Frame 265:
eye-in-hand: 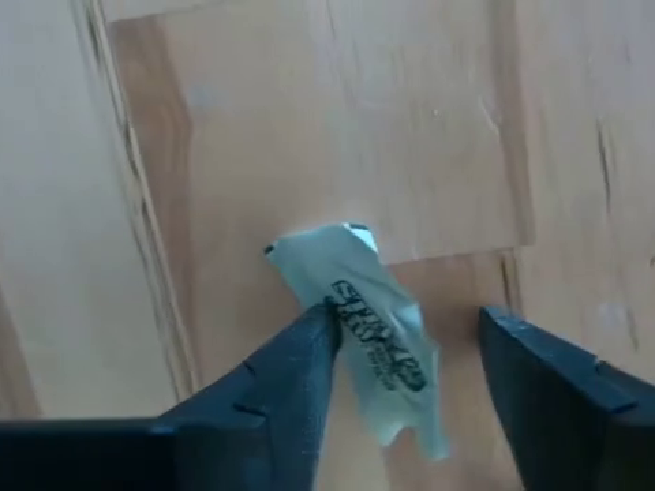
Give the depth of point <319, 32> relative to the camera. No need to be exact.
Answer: 87 mm
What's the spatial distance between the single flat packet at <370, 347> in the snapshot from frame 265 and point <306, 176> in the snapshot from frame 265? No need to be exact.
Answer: 40 mm
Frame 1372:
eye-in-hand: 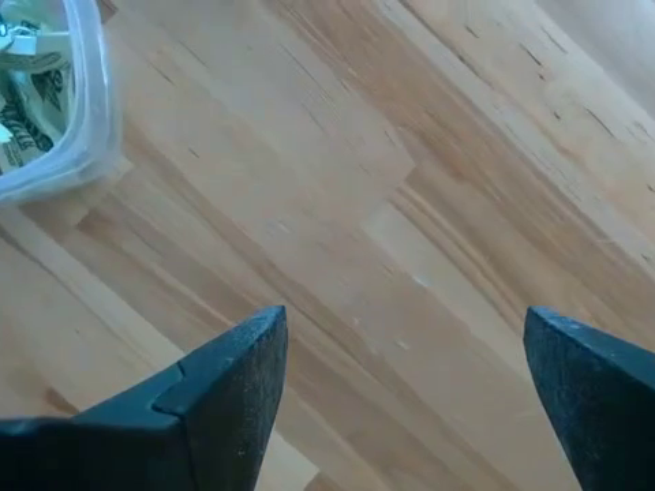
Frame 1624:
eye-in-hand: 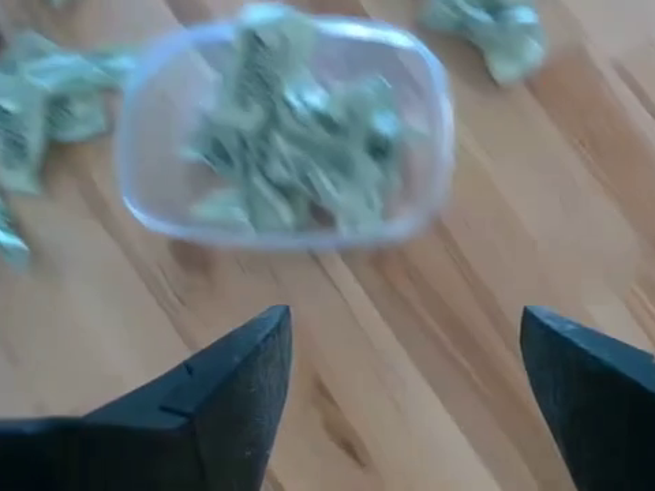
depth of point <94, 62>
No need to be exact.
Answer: 259 mm
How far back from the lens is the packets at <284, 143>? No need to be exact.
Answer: 215 mm
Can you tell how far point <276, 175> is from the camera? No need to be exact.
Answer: 213 mm
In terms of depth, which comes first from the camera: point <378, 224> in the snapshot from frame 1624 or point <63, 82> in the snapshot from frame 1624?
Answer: point <378, 224> in the snapshot from frame 1624
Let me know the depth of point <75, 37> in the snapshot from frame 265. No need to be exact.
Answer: 92 mm
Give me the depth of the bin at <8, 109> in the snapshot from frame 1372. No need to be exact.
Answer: 181 mm
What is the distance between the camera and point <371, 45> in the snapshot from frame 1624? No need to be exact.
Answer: 235 mm
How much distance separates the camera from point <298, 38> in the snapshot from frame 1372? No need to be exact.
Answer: 196 mm
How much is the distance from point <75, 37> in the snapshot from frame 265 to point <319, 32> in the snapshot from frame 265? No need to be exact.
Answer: 49 mm
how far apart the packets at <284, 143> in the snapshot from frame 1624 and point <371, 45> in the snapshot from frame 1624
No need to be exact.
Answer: 76 mm
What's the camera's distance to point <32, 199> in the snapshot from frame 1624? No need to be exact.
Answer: 262 mm
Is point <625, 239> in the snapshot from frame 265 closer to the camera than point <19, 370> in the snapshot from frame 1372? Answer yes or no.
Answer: yes
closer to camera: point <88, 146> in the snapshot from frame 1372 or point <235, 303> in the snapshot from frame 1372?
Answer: point <88, 146> in the snapshot from frame 1372
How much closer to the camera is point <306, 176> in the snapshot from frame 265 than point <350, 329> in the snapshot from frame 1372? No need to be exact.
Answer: 97 mm
